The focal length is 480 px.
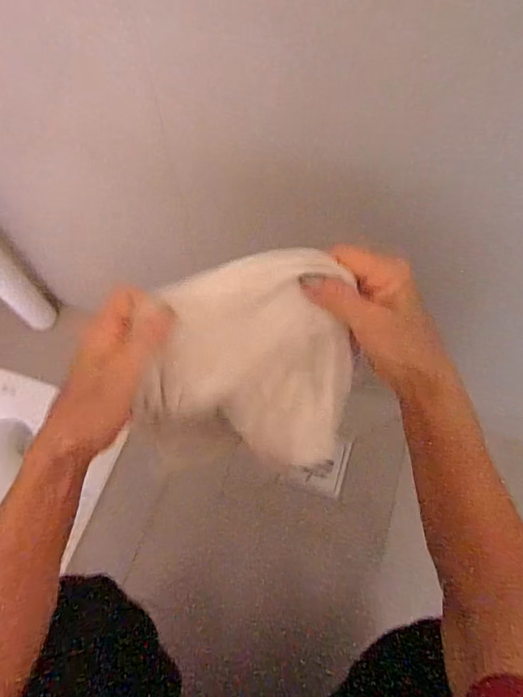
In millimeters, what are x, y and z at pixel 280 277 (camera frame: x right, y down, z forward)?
(13, -48, 322)

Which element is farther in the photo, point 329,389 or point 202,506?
point 202,506

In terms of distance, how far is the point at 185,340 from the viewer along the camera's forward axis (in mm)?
328

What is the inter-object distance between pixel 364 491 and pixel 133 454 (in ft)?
1.166

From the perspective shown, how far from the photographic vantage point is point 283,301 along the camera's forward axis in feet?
1.074

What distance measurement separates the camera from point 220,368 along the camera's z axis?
0.340m

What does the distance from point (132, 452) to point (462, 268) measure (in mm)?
548

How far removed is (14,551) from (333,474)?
51.6 cm

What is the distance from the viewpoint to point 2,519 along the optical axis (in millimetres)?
298

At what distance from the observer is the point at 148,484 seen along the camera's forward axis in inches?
28.42

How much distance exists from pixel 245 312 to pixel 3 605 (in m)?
0.233

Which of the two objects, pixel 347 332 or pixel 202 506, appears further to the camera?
pixel 202 506

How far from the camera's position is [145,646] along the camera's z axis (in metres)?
0.454

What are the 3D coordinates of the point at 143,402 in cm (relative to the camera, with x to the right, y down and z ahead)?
(-8.6, 4.0, 35.0)

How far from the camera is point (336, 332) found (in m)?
0.329

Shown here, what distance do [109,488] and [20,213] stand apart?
421 millimetres

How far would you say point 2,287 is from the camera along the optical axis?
73.2 cm

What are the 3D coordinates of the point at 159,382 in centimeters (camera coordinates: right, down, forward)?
(-7.4, 2.4, 34.6)

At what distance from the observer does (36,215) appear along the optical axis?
0.680 m

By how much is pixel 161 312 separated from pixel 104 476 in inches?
20.77

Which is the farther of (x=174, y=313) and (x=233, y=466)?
(x=233, y=466)
